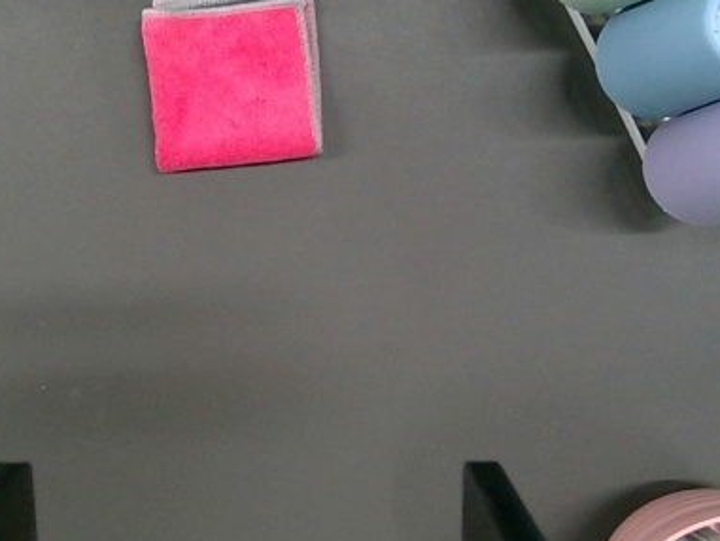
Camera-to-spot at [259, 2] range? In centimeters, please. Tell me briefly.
49.4 cm, roughly.
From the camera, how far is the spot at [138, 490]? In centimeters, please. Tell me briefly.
Approximately 58.9 cm.
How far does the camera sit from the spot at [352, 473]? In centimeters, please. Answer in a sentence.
That's 59.8 cm.
